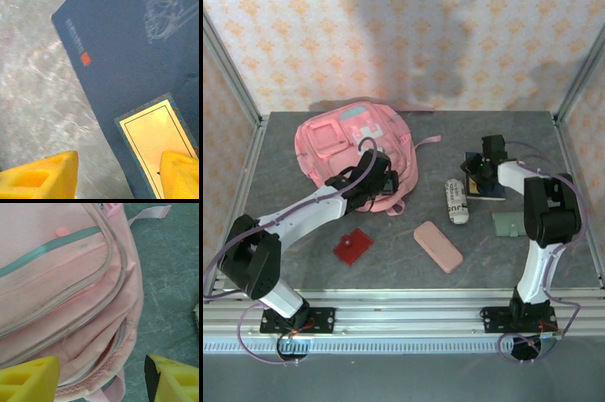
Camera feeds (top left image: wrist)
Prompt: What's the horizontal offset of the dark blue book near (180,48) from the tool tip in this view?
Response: Right: 2.9 cm

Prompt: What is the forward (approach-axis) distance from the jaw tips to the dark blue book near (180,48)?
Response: 2.2 cm

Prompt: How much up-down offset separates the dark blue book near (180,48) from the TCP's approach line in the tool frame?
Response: Up: 5.1 cm

